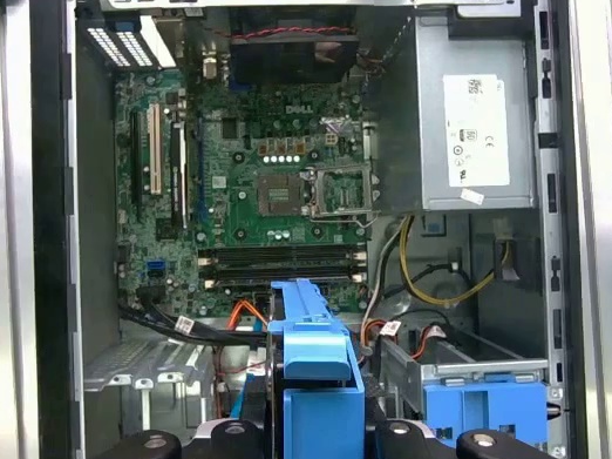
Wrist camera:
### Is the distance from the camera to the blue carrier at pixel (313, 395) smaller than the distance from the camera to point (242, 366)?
Yep

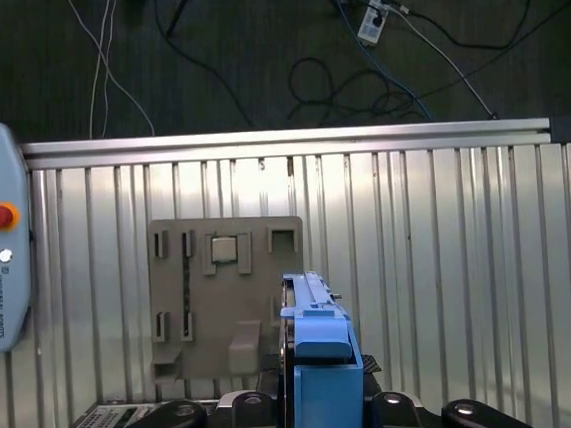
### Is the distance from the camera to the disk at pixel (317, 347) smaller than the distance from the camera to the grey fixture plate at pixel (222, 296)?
Yep

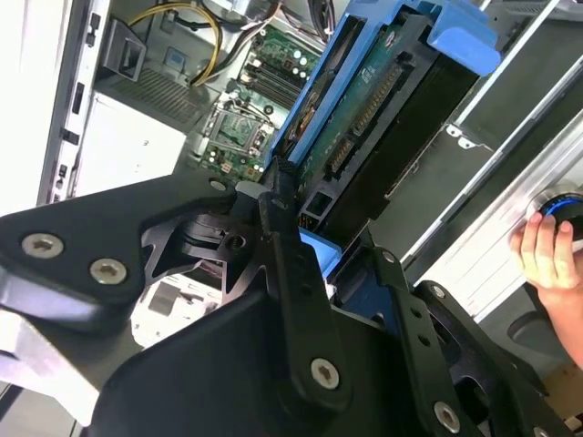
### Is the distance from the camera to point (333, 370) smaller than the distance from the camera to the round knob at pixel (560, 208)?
Yep

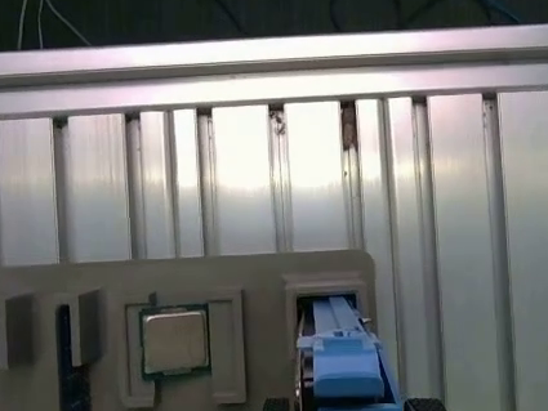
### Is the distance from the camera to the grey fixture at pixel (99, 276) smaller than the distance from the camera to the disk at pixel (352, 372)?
Nope

